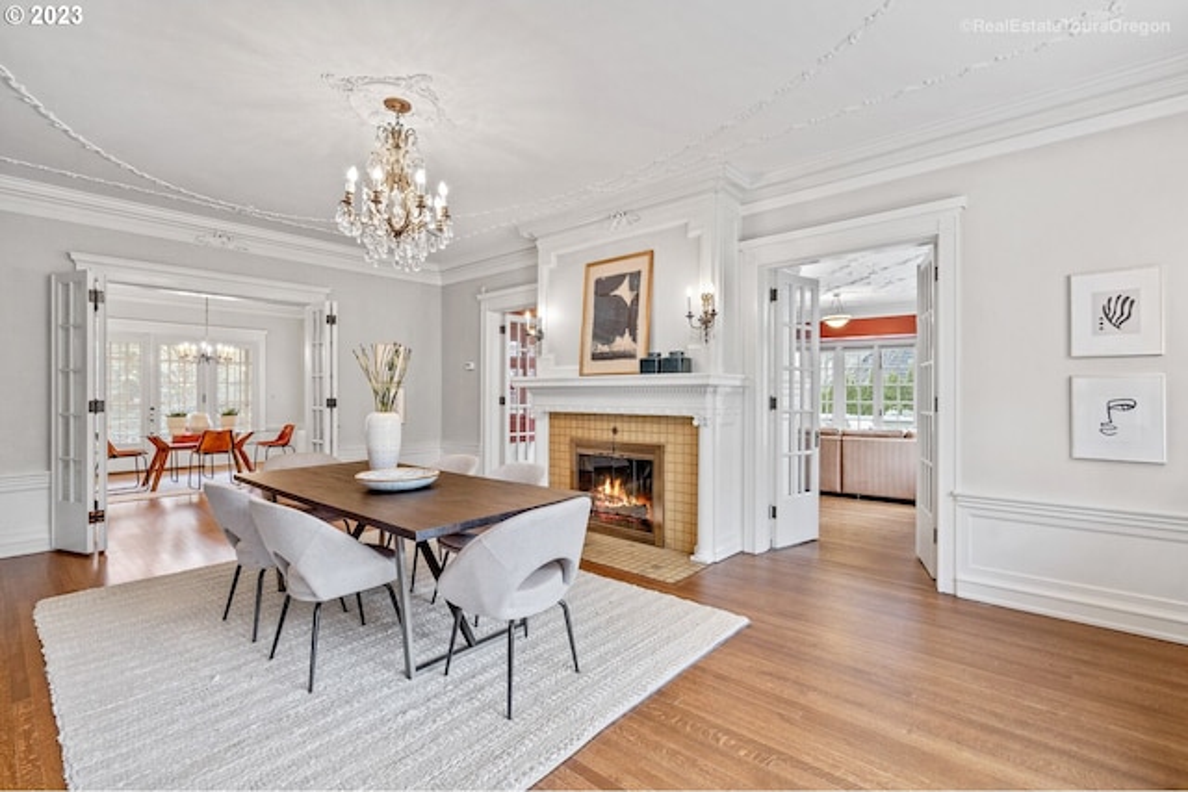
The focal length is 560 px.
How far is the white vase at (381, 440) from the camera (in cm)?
307.4
